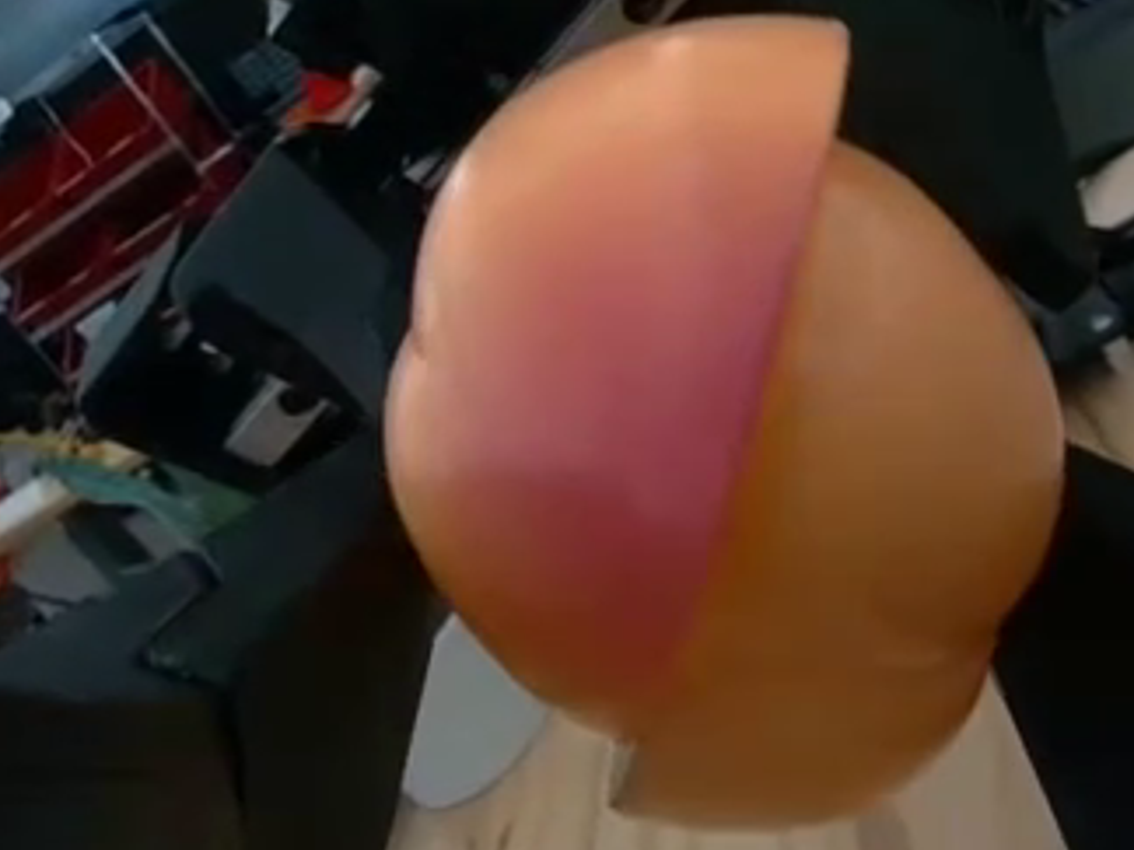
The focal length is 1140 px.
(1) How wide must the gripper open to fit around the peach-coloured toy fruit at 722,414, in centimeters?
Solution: 4.3 cm
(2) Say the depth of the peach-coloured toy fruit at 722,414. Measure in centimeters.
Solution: 7.0 cm
